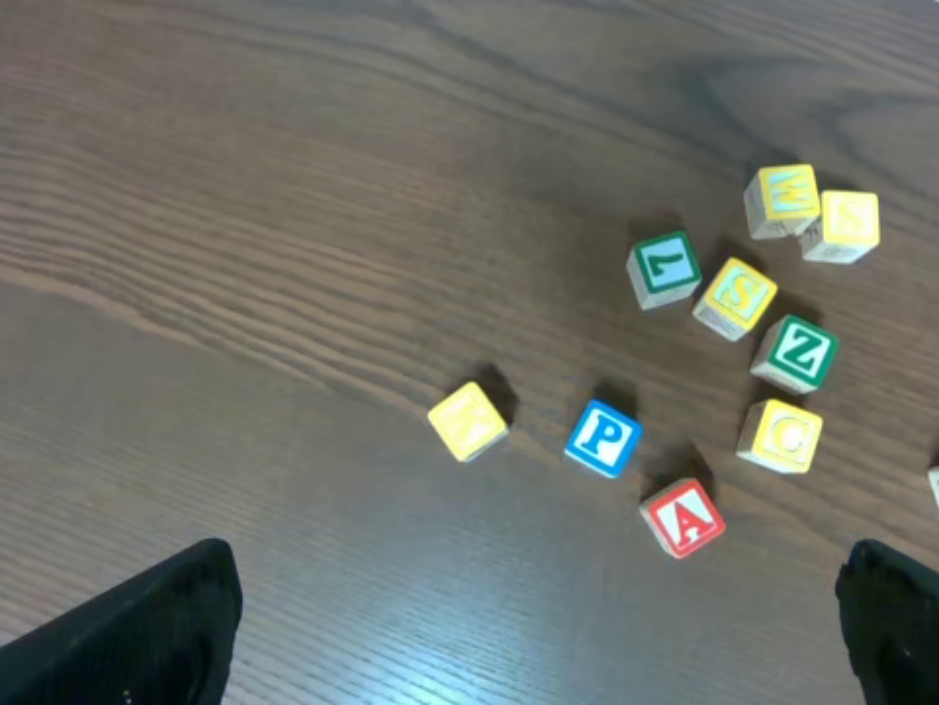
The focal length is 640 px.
If you nudge a selection box from the yellow block at (x=787, y=183) to the yellow cube at (x=464, y=420) on this image using arrow keys, do you press left or right? -> left
Splitting the picture with one vertical line so the yellow block at (x=787, y=183) and the yellow cube at (x=464, y=420) land on different sides, which side gets the yellow block at (x=787, y=183): left or right? -> right
After mirroring the image top-to-bottom, which would appear higher, the yellow cube at (x=464, y=420) or the yellow block at (x=787, y=183)? -> the yellow cube
If the photo is revealed on screen with an upward wipe, which of the yellow block at (x=787, y=183) or the yellow cube at (x=464, y=420) shows up first? -> the yellow cube
